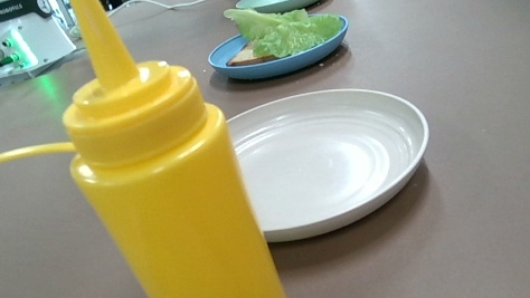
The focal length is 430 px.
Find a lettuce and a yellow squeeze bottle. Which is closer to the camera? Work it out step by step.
Lettuce: pixel (289, 34), depth ≈ 55.0 cm
Yellow squeeze bottle: pixel (154, 165), depth ≈ 11.4 cm
Comparison: 11.4 < 55.0
Closer to the camera: yellow squeeze bottle
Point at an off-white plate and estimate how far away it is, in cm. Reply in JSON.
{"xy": [325, 156], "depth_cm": 34.8}
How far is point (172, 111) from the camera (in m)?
0.113
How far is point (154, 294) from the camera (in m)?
0.143
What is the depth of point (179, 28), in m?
0.973
